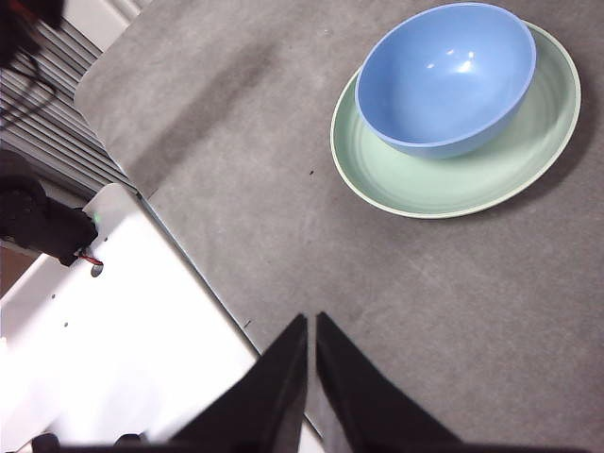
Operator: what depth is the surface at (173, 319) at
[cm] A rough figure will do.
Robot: 42cm.
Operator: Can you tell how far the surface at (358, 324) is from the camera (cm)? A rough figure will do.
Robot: It's 34cm away.
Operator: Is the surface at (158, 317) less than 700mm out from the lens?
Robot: yep
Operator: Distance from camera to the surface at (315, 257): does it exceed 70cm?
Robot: nope
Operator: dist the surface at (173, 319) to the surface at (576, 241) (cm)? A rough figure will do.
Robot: I get 35cm.
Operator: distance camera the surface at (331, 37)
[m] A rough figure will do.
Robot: Looks like 0.48m.
